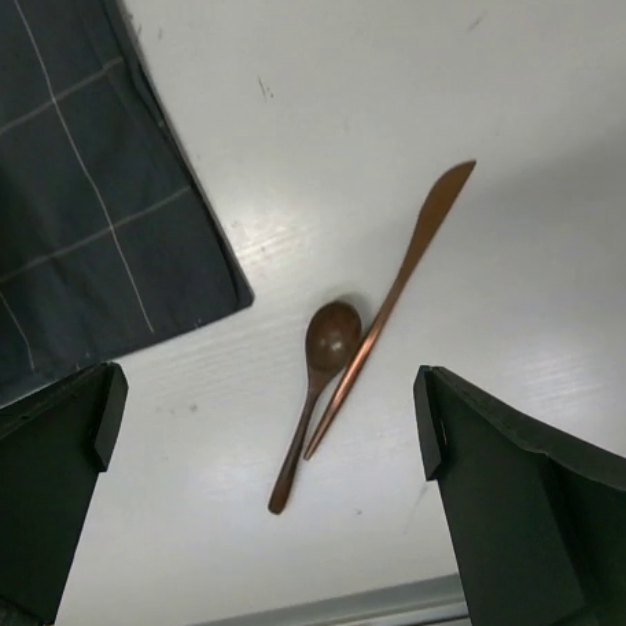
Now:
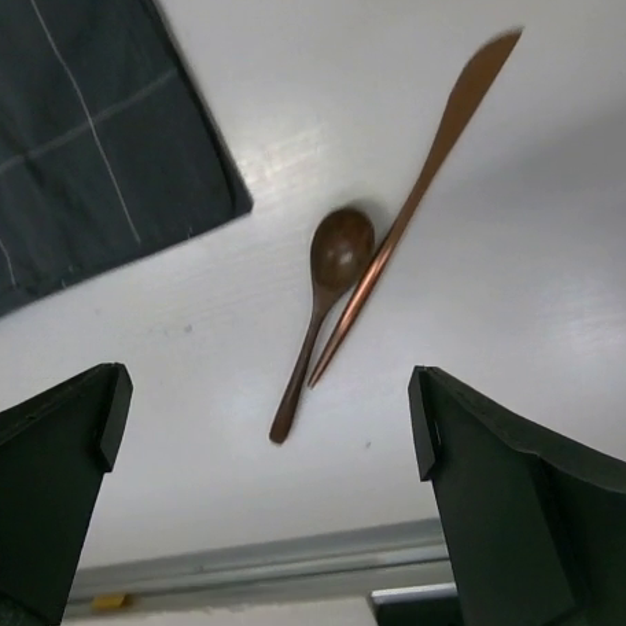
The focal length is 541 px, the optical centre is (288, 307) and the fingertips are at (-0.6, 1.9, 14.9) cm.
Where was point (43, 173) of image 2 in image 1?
[66, 270]
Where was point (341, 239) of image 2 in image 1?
[332, 329]
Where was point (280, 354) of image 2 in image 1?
[278, 431]
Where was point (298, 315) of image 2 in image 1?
[294, 395]
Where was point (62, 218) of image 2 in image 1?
[81, 310]
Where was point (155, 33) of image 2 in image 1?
[173, 156]
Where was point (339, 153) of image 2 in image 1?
[330, 254]
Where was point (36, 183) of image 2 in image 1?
[59, 278]
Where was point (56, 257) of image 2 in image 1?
[75, 344]
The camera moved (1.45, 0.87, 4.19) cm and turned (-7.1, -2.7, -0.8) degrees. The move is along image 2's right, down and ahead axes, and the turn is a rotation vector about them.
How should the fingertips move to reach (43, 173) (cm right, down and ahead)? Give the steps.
In image 1: (66, 270)
Lens distortion: small
With the camera's turn undone = (66, 270) rotated by (7.1, 2.7, 0.8) degrees = (93, 200)
Parallax in x = 93 - 43 = 50 px
Pixels from centre = 93 - 288 = -195 px
Depth = (focal length × move right - pixels from centre × move ahead) / parallax = (541 × 1.45 - (-195) × 4.19) / 50 = (784.45 - (-817.05)) / 50 = 1601.5 / 50 = 32.0 cm
Right of the camera = (x - centre x) × depth / focal length = (43 - 288) × 32.0 / 541 = -14.5 cm
Down from the camera = (y - centre y) × depth / focal length = (173 - 307) × 32.0 / 541 = -7.9 cm
From the fingertips = (right, down, depth) - fingertips = (-14.5, -7.9, 32.0) - (-0.6, 1.9, 14.9) = (-13.9, -9.8, 17.1) cm
Is that point where the fingertips would close? no
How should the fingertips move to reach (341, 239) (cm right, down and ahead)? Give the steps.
In image 1: (332, 329)
Lens distortion: small
With the camera's turn undone = (332, 329) rotated by (7.1, 2.7, 0.8) degrees = (358, 263)
Parallax in y = 263 - 239 = 24 px
Pixels from centre = 263 - 307 = -44 px
Depth = (focal length × move down - pixels from centre × move ahead) / parallax = (541 × 0.87 - (-44) × 4.19) / 24 = (470.67 - (-184.36)) / 24 = 655.03 / 24 = 27.3 cm
Right of the camera = (x - centre x) × depth / focal length = (341 - 288) × 27.3 / 541 = 2.7 cm
Down from the camera = (y - centre y) × depth / focal length = (239 - 307) × 27.3 / 541 = -3.4 cm
From the fingertips = (right, down, depth) - fingertips = (2.7, -3.4, 27.3) - (-0.6, 1.9, 14.9) = (3.3, -5.3, 12.4) cm
Is that point where the fingertips would close? no
